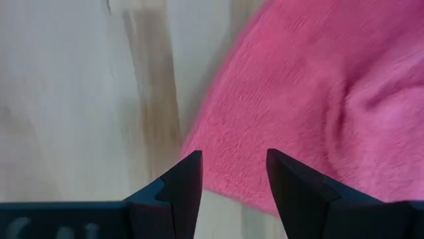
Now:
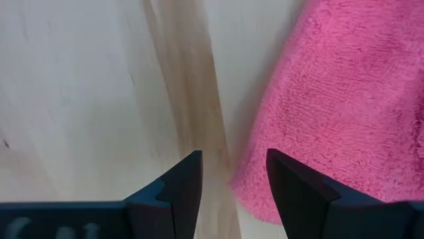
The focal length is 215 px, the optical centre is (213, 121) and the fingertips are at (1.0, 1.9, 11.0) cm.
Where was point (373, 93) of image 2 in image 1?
[291, 95]
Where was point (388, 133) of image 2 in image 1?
[304, 127]
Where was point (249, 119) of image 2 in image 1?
[197, 107]
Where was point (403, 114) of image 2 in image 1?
[314, 113]
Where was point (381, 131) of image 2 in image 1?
[299, 125]
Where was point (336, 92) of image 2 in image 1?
[262, 93]
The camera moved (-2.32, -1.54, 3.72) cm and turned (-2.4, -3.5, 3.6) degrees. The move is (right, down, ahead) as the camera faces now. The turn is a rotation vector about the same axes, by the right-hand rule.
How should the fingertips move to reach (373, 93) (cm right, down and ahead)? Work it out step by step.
In image 1: (291, 95)
Lens distortion: small
Corrected for the turn = (291, 95) rotated by (2.4, 3.5, -3.6) degrees = (305, 80)
Parallax in x = 305 − 373 = -68 px
Pixels from centre = 305 − 213 = 92 px
Depth = (focal length × move right − pixels from centre × move ahead) ÷ parallax = (215 × (-2.32) − 92 × 3.72) ÷ (-68) = (-498.8 − 342.24) ÷ (-68) = -841.04 ÷ (-68) = 12.4 cm
Right of the camera = (x − centre x) × depth ÷ focal length = (373 − 213) × 12.4 ÷ 215 = 9.2 cm
Down from the camera = (y − centre y) × depth ÷ focal length = (93 − 121) × 12.4 ÷ 215 = -1.6 cm
Offset = (right, down, depth) − fingertips = (9.2, -1.6, 12.4) − (1.0, 1.9, 11.0) = (8.2, -3.5, 1.4) cm
If I closed now, would that point be between the fingertips? no
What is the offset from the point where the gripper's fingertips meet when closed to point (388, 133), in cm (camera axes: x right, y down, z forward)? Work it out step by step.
In image 1: (304, 127)
Lens distortion: small
Corrected for the turn = (304, 127) rotated by (2.4, 3.5, -3.6) degrees = (320, 112)
Parallax in x = 320 − 388 = -68 px
Pixels from centre = 320 − 213 = 107 px
Depth = (focal length × move right − pixels from centre × move ahead) ÷ parallax = (215 × (-2.32) − 107 × 3.72) ÷ (-68) = (-498.8 − 398.04) ÷ (-68) = -896.84 ÷ (-68) = 13.2 cm
Right of the camera ≈ 10.9 cm
Down from the camera ≈ 0.7 cm
Offset = (right, down, depth) − fingertips = (10.9, 0.7, 13.2) − (1.0, 1.9, 11.0) = (9.9, -1.2, 2.2) cm
If I closed now, would that point be between the fingertips? no
